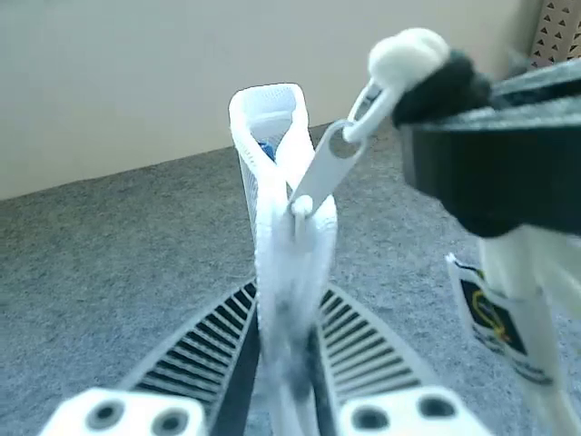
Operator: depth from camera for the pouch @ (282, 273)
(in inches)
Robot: About 4.2 inches from the camera.
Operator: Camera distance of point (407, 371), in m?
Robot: It's about 0.086 meters away.
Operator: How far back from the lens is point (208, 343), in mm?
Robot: Approximately 101 millimeters.
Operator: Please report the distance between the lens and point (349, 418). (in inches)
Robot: I'd estimate 2.9 inches.
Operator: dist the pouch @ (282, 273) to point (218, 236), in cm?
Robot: Roughly 41.6 centimeters.
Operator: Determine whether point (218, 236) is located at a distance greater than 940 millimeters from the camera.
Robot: no
